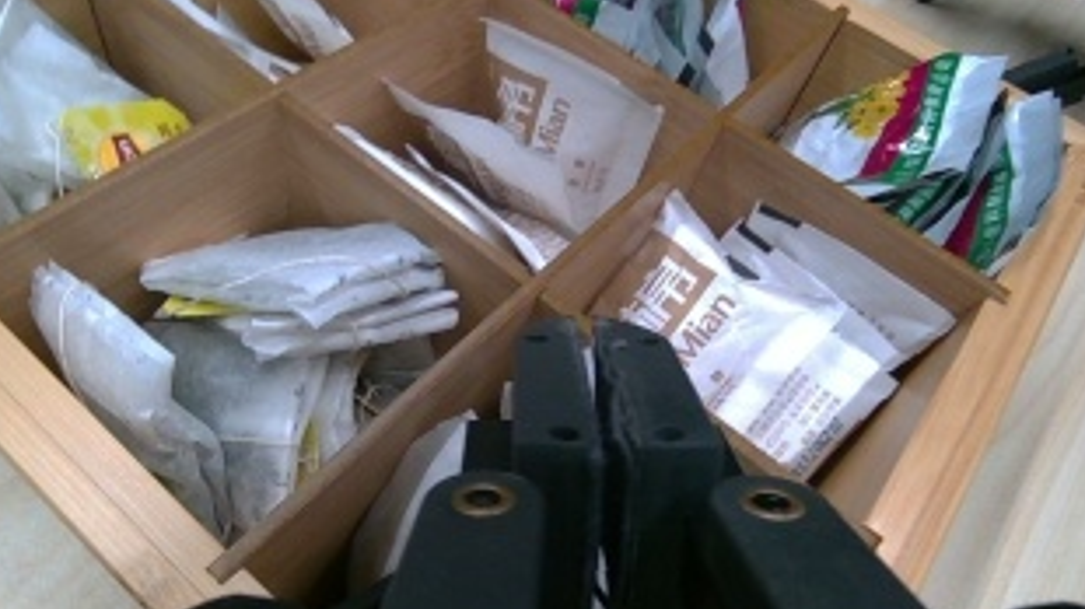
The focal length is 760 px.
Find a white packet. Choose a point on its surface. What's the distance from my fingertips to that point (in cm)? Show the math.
Where the fingertips would meet: at (586, 397), depth: about 11.4 cm
White packet: at (117, 369), depth: about 12.0 cm
Forward = object depth - fingertip depth = 12.0 - 11.4 = 0.6 cm
Right of the fingertips: about -7.4 cm
Down from the fingertips: about -0.4 cm
Total distance = sqrt(forward^2 + right^2 + down^2) = sqrt(0.6^2 + (-7.4)^2 + (-0.4)^2) = 7.4 cm
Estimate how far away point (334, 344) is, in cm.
13.3
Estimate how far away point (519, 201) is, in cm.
18.4
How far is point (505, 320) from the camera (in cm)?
13.5
